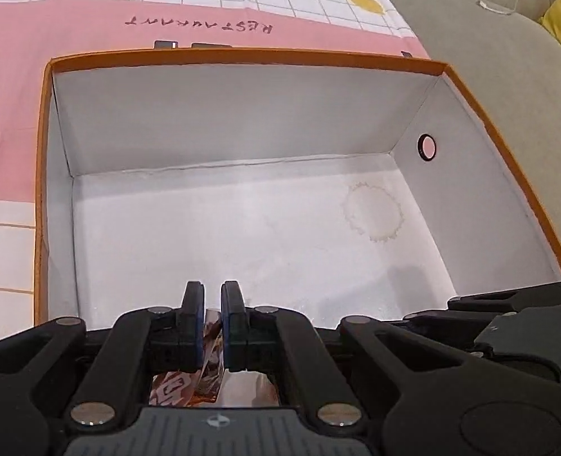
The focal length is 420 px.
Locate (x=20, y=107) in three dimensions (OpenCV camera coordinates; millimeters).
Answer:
(-219, -101, 297)

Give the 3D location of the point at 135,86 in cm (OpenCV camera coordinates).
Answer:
(-8.4, -8.3, 22.8)

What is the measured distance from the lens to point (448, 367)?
0.263 ft

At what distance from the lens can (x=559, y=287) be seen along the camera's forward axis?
0.542 feet

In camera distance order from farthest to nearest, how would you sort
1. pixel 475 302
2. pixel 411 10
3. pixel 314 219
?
pixel 411 10
pixel 314 219
pixel 475 302

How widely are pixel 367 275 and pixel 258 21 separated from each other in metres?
0.317

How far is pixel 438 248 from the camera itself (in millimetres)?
341

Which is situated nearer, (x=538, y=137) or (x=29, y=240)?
(x=29, y=240)

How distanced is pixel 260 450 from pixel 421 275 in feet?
0.958

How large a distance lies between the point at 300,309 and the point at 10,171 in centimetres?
23.5

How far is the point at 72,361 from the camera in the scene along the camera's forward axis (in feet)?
0.265

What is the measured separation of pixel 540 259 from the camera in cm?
24.3

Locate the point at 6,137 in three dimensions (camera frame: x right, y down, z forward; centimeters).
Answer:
(-21.8, -7.0, 27.9)

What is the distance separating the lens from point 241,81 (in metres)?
0.251

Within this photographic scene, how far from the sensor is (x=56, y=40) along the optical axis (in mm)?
350

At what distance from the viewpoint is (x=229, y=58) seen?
0.232 m

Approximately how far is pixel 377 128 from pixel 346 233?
0.094 m

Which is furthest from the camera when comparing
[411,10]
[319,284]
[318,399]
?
[411,10]

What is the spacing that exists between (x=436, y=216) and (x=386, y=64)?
0.135 meters

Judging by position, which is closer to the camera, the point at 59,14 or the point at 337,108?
the point at 337,108

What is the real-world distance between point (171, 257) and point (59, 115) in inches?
4.66

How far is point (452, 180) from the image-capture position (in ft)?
1.043

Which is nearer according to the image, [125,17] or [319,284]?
[319,284]
